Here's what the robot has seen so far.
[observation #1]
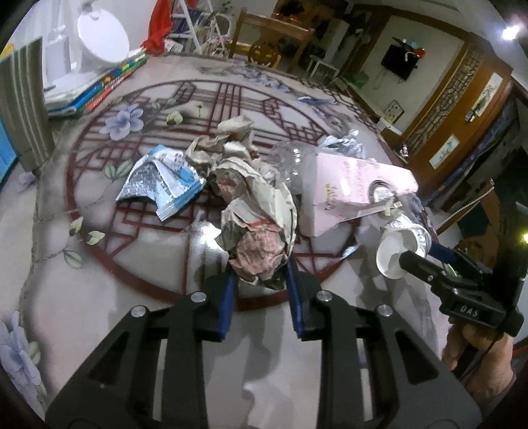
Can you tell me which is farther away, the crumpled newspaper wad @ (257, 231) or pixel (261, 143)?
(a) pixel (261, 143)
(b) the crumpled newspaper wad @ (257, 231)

(a)

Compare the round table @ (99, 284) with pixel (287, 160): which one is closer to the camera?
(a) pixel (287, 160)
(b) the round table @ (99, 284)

(b)

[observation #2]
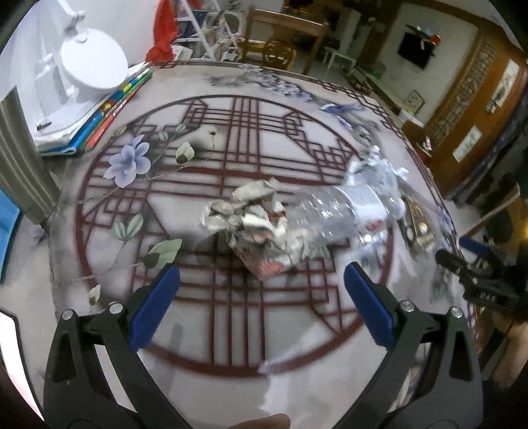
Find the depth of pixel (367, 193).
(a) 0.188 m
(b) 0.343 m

(a)

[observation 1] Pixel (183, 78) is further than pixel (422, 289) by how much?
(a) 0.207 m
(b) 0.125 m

(b)

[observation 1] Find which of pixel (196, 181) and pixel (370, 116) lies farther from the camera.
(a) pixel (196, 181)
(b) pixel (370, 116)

(b)

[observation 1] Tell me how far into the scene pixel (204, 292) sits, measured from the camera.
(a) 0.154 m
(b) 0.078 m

(b)

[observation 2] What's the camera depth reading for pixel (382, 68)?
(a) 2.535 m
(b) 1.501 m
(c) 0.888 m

(a)

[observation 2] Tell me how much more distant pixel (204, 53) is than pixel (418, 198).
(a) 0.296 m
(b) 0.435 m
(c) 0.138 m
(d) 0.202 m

(b)

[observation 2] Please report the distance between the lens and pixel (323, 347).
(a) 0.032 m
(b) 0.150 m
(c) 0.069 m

(b)

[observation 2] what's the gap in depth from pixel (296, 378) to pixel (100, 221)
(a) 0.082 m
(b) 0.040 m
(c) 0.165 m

(b)

